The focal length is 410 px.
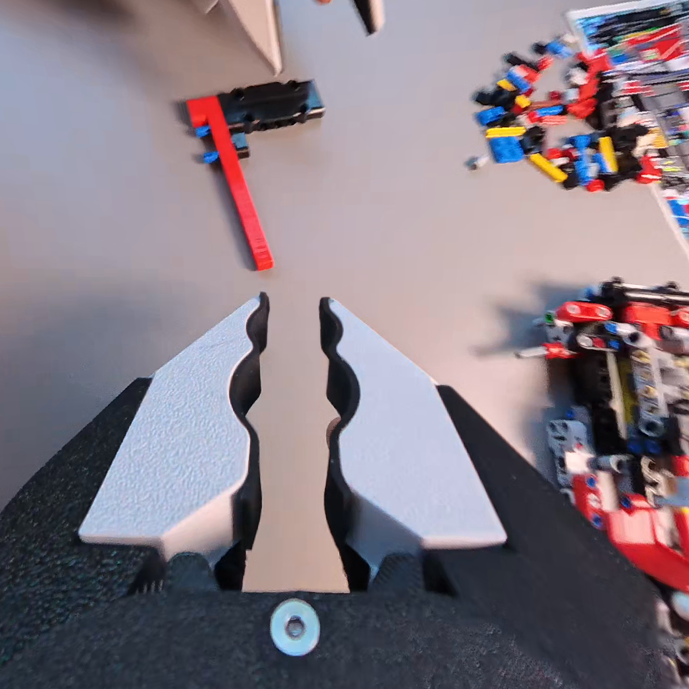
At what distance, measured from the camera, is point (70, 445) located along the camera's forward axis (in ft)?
0.238

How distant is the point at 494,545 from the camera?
66 millimetres

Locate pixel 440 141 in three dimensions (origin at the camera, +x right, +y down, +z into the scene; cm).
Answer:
(5.6, -12.2, 25.4)

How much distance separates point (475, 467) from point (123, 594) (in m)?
0.060

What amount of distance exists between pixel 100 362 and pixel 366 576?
0.152 metres

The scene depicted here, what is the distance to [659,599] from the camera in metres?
0.191

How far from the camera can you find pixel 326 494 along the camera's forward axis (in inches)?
7.24

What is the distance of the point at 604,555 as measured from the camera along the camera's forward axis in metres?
0.066

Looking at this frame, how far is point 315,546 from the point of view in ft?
0.598

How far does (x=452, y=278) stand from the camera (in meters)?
0.234

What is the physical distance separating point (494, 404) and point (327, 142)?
0.170m

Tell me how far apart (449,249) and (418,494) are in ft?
0.619

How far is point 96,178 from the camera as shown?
194mm

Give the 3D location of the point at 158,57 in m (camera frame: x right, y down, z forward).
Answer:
(-0.105, -0.161, 0.218)

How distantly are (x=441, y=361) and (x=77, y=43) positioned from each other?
26.2cm

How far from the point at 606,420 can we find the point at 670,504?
0.179 ft

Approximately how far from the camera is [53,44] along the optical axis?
20.4 centimetres

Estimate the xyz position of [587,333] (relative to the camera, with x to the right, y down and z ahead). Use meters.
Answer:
(0.114, -0.005, 0.212)
